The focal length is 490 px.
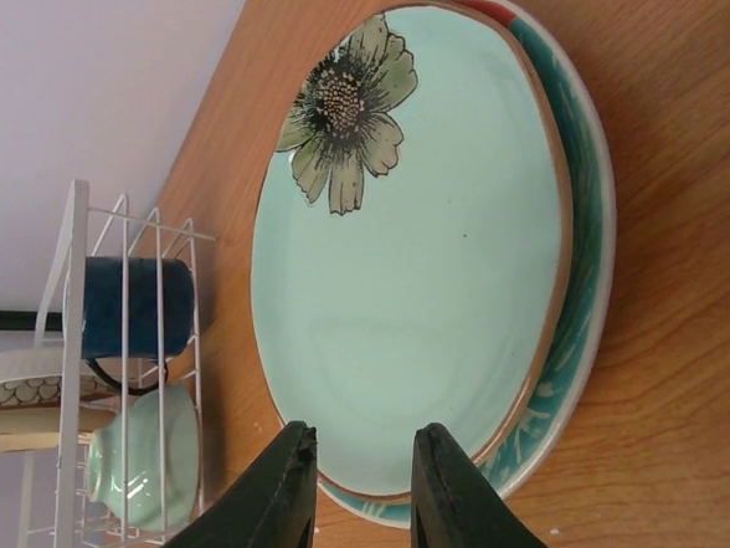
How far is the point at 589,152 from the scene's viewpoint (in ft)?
0.43

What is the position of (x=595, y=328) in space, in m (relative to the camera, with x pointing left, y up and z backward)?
(-0.060, -0.014, -0.126)

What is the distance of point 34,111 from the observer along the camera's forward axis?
0.49 meters

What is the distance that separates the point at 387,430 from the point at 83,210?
30.7cm

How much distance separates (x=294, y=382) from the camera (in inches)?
9.83

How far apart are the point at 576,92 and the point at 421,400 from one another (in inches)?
4.61

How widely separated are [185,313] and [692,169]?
0.37 m

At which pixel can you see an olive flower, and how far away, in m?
[340,107], 0.237 m

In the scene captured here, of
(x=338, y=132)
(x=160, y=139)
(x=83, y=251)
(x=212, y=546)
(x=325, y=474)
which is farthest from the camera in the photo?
(x=160, y=139)

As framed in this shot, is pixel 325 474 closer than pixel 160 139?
Yes

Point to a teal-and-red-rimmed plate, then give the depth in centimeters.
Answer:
(582, 216), 13.2 centimeters

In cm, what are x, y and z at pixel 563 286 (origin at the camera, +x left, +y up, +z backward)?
(-5.1, -0.3, -12.6)

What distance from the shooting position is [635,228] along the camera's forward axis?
0.481 ft

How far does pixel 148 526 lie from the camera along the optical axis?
0.35 meters

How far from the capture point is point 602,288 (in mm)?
125

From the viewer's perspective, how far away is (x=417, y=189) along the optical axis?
19.9 cm

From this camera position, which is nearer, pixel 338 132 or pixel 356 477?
pixel 356 477

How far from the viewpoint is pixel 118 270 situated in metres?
0.39

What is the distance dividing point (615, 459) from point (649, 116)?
0.340 ft
